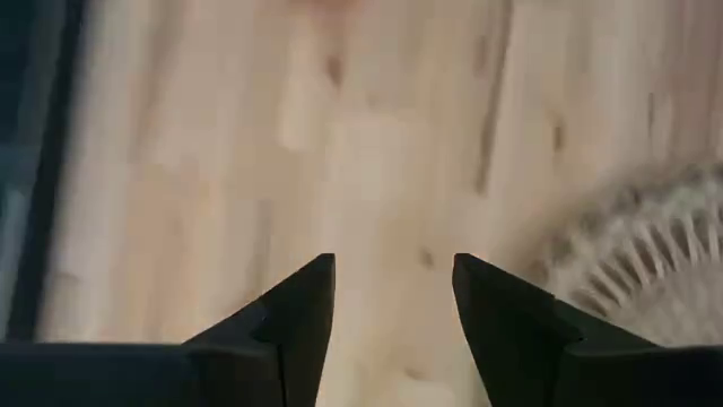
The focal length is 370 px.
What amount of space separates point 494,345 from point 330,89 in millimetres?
259

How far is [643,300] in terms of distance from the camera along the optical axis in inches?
11.21

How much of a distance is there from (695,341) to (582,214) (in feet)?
0.433

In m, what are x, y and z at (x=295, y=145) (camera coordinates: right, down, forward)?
(-0.057, -0.051, 0.302)

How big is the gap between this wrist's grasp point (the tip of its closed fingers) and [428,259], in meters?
0.191

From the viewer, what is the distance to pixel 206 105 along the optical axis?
308 millimetres

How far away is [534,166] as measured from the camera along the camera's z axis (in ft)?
0.942

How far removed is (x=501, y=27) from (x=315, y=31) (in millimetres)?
150

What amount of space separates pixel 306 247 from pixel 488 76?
20.1 centimetres

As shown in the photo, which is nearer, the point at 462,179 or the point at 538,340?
the point at 538,340

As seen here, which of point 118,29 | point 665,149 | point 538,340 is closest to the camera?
point 538,340

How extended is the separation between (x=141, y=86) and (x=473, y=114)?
0.922 ft

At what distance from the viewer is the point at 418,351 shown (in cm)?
29.5

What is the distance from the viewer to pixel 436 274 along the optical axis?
29.4 centimetres

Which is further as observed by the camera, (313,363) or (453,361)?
(453,361)

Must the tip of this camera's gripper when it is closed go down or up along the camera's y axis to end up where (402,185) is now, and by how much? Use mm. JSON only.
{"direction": "up", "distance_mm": 37}

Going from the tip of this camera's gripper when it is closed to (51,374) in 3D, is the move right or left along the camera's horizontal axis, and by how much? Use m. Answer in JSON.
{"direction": "left", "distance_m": 0.040}

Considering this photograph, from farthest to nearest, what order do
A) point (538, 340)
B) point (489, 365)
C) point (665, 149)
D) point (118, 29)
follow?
point (118, 29) > point (665, 149) > point (489, 365) > point (538, 340)

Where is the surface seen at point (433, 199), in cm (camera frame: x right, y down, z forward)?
(5.5, -0.7, 29.3)

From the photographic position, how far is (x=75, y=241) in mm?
313

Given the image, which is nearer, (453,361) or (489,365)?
(489,365)

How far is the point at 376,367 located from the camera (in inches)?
11.67

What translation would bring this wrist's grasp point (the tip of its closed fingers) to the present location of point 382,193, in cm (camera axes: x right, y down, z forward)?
(0.5, -3.0, 18.8)

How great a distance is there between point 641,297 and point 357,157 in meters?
0.250

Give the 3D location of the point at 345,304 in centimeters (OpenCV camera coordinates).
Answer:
(-1.6, 7.9, 29.8)

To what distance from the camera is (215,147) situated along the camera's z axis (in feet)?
1.006

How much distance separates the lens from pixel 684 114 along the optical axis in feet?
0.912
